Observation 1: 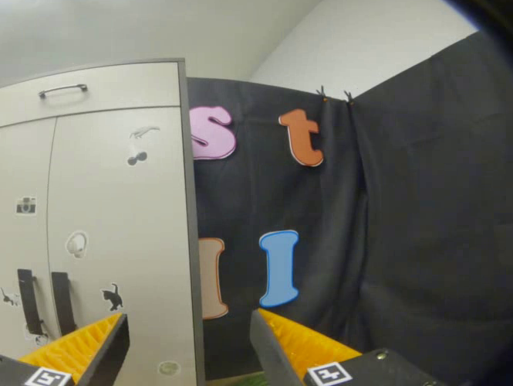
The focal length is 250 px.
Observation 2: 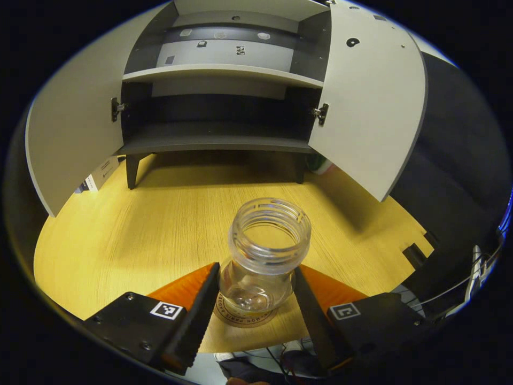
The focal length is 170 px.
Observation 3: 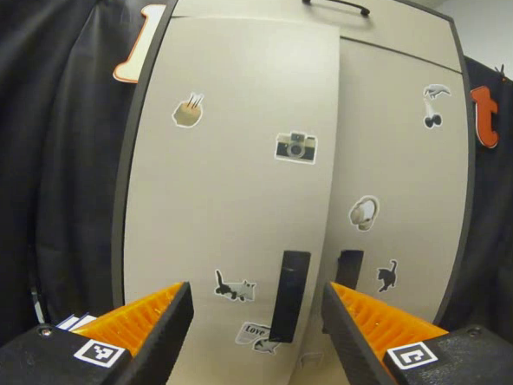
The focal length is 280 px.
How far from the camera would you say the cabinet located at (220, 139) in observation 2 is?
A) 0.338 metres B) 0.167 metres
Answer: A
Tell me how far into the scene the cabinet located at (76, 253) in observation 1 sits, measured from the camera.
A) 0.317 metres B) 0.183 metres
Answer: A
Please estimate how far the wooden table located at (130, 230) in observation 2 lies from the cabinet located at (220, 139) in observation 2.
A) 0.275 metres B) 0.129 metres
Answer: A
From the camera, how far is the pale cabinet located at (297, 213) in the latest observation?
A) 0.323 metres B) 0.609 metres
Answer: A
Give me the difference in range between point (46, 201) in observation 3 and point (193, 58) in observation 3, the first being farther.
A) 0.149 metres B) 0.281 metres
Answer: B
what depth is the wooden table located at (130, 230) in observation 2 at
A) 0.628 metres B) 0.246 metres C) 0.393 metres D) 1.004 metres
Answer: B
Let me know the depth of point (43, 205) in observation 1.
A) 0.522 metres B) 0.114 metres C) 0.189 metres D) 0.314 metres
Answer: D
